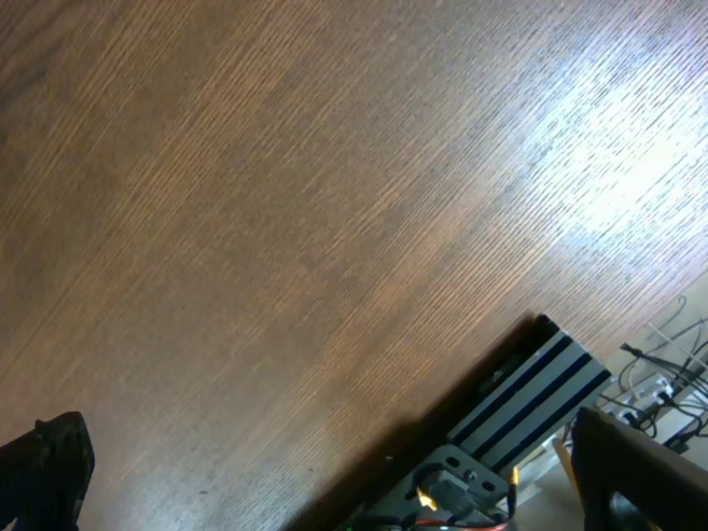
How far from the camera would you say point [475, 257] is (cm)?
30.0 cm.

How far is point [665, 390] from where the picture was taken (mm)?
1129 mm.

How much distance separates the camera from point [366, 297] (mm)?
303 mm.

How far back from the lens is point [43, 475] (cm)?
7.6 cm.

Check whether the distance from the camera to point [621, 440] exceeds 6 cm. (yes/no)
Yes.

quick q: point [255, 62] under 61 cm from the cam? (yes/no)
Yes.

